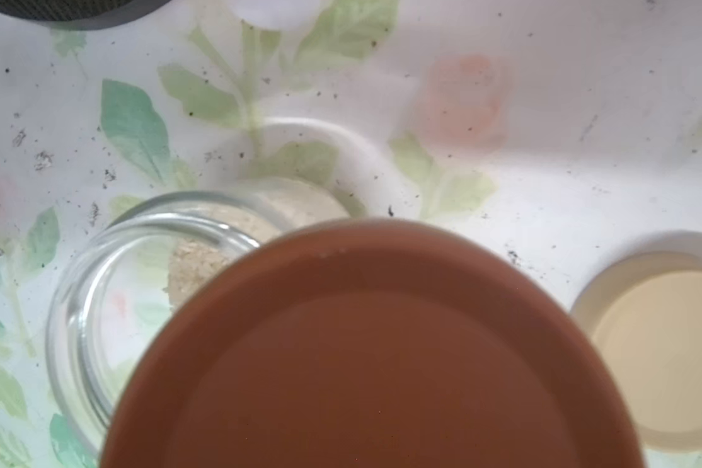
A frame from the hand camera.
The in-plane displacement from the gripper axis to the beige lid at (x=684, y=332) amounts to 0.134 m right and 0.034 m down.
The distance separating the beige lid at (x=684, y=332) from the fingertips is 0.160 m.
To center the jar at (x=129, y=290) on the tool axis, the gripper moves 0.129 m left and 0.044 m down.
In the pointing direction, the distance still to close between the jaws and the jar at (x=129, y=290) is 0.122 m.
